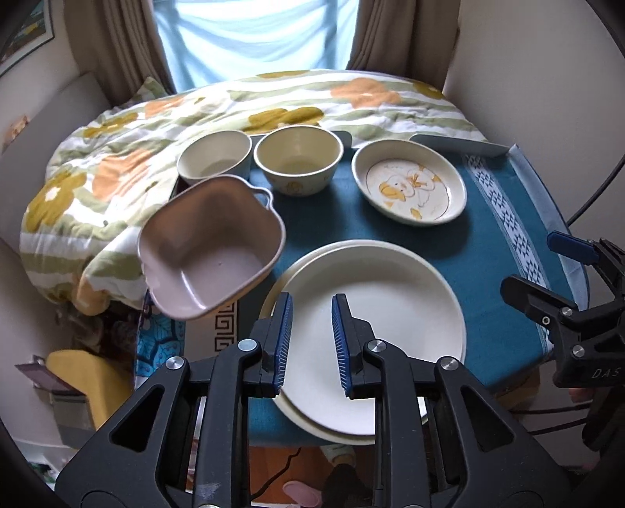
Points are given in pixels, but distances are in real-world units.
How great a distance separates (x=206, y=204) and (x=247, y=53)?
4.163ft

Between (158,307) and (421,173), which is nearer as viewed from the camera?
(158,307)

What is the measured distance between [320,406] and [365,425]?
4.4 centimetres

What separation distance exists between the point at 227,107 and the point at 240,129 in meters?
0.216

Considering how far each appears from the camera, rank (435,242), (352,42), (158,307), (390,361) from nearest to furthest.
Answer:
(390,361) < (158,307) < (435,242) < (352,42)

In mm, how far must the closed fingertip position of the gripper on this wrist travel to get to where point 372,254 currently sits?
131

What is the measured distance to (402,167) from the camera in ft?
1.189

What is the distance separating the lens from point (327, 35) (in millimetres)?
986

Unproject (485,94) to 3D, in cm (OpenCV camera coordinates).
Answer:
(83.2, -70.1, 76.0)

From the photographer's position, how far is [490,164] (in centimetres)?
38.9

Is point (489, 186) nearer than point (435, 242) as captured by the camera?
No

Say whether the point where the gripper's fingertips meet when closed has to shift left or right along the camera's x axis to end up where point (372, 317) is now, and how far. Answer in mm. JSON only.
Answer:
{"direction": "right", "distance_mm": 60}

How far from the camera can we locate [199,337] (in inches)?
9.06

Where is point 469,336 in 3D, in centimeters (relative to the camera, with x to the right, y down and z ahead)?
(17.4, 10.7, 20.8)

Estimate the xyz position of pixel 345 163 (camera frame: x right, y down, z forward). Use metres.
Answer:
(0.054, -0.124, 0.373)

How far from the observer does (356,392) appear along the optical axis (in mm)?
65

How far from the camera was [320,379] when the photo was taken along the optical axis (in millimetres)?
195

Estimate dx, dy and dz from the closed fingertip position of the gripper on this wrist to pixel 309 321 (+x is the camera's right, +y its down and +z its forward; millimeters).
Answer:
(-2, 44, 94)

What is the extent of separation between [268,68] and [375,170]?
1.207 m

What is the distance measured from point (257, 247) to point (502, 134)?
111.7 centimetres

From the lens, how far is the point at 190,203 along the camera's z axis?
0.873 ft

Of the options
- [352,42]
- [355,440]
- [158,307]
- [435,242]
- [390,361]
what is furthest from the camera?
[352,42]

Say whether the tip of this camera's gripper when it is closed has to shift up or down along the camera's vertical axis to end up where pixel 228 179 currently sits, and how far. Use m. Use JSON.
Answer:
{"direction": "up", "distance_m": 0.108}

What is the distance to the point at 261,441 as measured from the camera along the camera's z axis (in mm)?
171

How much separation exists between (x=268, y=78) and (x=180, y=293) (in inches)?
44.17

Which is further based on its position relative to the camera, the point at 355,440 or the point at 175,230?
the point at 175,230

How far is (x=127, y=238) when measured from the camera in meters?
0.476
